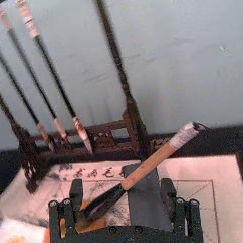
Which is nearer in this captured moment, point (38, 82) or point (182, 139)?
point (182, 139)

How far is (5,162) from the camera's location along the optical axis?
585 millimetres

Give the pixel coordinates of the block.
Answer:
[142, 200]

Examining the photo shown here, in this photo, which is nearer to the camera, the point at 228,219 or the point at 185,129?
the point at 185,129

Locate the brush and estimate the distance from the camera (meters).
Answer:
[154, 162], 0.229 meters

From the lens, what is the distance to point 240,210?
0.252 m

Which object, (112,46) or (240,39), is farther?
(240,39)

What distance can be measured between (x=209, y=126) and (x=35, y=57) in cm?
41.0

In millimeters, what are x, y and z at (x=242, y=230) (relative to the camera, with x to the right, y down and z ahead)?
(139, 125, 233)

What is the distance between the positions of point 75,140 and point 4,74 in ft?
0.817

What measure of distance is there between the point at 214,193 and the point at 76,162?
0.960 feet

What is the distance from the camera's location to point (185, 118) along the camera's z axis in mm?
427

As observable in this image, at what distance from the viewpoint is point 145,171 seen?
0.770 ft

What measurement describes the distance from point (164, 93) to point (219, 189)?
20.4 cm

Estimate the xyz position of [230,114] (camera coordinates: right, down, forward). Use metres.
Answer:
(0.213, -0.014, 0.395)

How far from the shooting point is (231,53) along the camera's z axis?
1.109 ft

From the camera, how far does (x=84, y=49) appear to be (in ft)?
1.324

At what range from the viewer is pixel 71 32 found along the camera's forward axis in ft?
1.279

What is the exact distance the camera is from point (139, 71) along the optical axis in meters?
0.398
